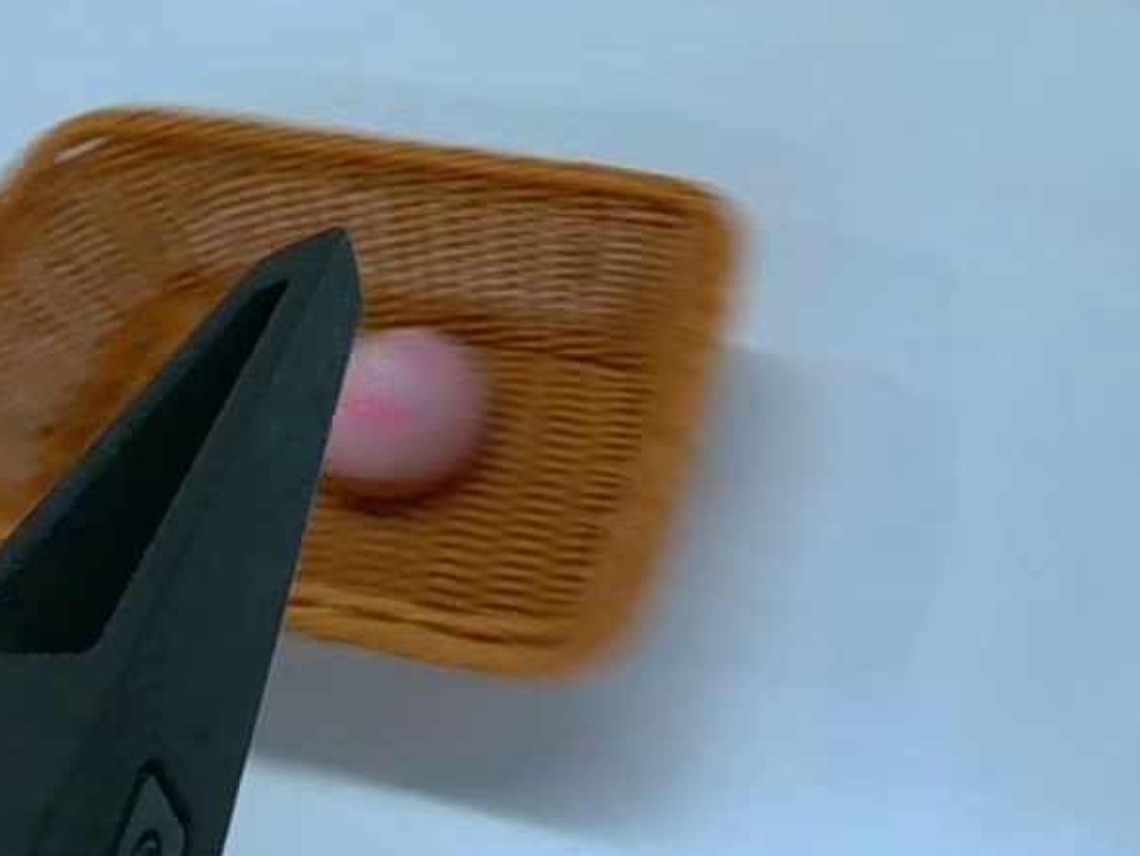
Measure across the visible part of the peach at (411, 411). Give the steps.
Actual span ≈ 6.4 cm
Edges: (393, 499), (429, 331)
Span in the image = √((429 − 393)² + (499 − 331)²) = 172 px
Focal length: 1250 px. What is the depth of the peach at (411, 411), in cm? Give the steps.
Depth = focal length × actual span / span in the image = 1250 × 6.4 / 172 = 46.5 cm
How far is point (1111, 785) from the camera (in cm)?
39.7
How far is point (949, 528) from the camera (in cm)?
45.6
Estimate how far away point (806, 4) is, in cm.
64.6
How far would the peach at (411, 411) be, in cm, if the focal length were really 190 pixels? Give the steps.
Depth = focal length × actual span / span in the image = 190 × 6.4 / 172 = 7.1 cm
